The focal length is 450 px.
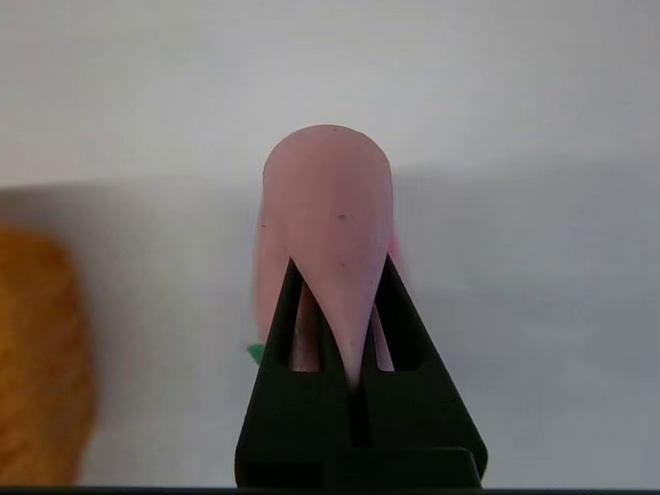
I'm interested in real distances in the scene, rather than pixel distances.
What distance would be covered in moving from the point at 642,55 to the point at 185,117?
216 mm

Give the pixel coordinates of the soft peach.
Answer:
(328, 206)

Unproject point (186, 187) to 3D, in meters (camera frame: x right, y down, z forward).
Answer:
(-0.069, -0.029, 0.208)

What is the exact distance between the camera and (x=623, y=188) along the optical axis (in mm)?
230

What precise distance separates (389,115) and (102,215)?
0.481 ft

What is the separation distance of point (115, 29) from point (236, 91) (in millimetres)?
67

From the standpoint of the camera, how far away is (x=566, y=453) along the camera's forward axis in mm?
235

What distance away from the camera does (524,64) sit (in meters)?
0.221

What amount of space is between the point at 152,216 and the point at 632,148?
9.12 inches

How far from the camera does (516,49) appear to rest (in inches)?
8.67

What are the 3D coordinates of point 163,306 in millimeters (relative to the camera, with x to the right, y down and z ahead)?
(-83, 29, 211)

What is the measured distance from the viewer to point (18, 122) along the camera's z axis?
195mm

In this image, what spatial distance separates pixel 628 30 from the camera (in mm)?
227

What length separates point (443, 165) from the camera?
21.8 cm

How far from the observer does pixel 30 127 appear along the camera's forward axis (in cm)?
19.6
